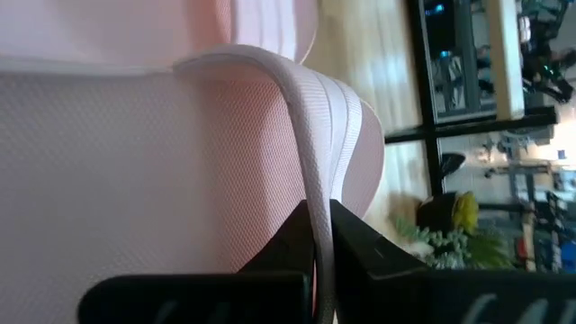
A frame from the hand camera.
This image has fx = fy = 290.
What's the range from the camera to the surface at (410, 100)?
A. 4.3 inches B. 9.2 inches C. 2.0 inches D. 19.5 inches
D. 19.5 inches
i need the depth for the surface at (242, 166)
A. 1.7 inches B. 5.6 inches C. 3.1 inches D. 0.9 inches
B. 5.6 inches
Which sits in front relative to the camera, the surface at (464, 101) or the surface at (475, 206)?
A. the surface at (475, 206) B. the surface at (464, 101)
A. the surface at (475, 206)
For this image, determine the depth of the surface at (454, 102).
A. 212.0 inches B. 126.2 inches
B. 126.2 inches
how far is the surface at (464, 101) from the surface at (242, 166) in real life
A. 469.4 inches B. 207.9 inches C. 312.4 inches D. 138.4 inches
D. 138.4 inches
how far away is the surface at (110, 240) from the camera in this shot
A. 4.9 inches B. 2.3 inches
A. 4.9 inches
